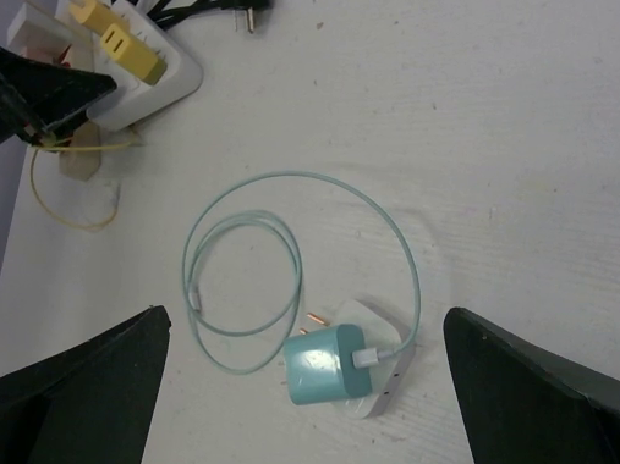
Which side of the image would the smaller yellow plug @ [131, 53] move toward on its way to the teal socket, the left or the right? right
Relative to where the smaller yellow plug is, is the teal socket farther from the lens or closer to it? closer
